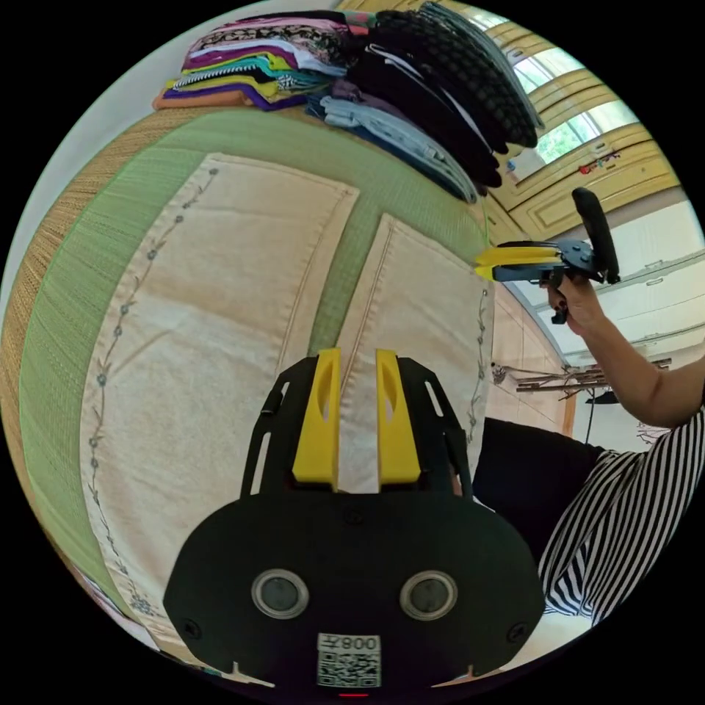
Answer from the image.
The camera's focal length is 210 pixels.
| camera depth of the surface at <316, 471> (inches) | 2.5 |
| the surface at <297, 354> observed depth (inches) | 7.3 |
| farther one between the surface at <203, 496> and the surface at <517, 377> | surface at <517, 377> |
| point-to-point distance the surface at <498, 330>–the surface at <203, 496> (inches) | 72.0 |
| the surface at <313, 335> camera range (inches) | 7.7 |
